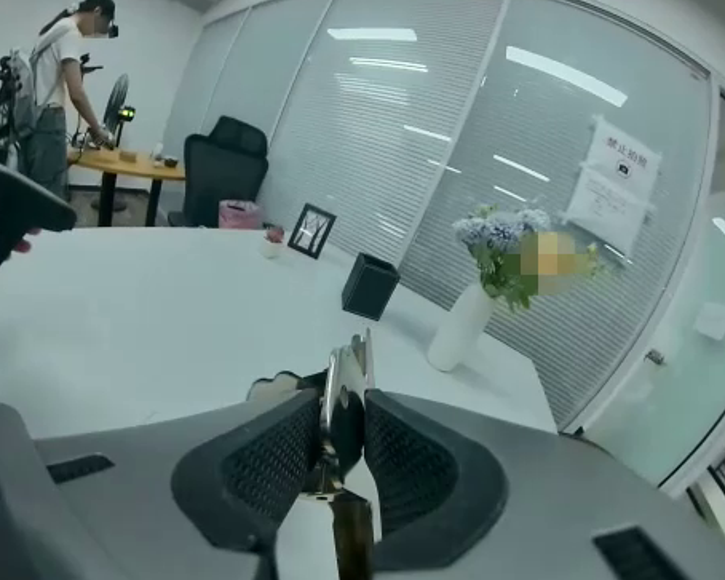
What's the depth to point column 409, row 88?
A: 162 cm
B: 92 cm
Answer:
B: 92 cm
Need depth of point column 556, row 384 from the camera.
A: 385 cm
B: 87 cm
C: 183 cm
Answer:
B: 87 cm
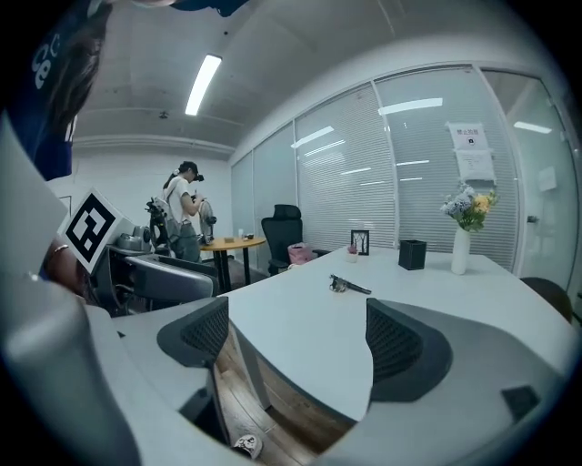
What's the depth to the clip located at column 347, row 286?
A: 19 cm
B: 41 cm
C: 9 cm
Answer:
B: 41 cm
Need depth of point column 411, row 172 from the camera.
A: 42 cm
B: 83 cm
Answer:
B: 83 cm
